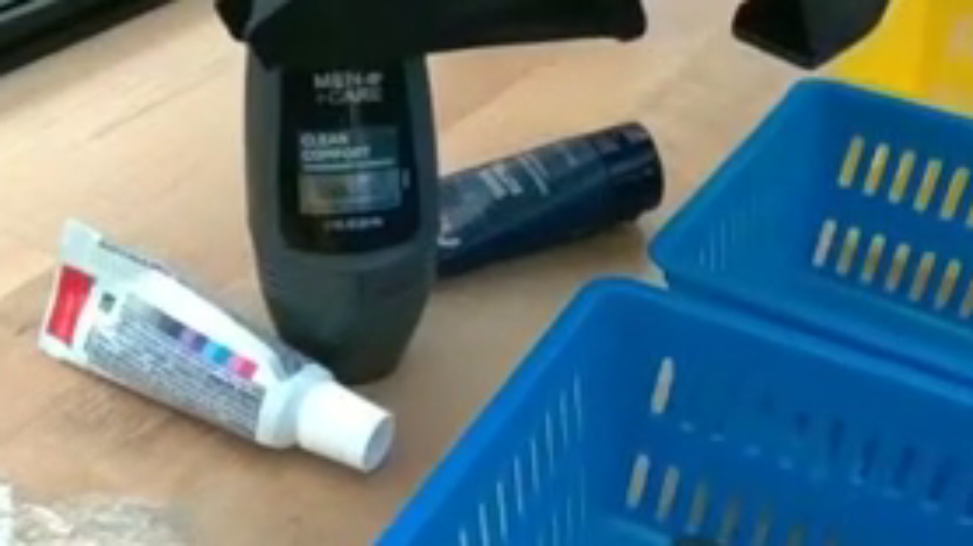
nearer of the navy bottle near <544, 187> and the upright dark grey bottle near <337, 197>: The upright dark grey bottle.
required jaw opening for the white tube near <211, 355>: 1.1 inches.
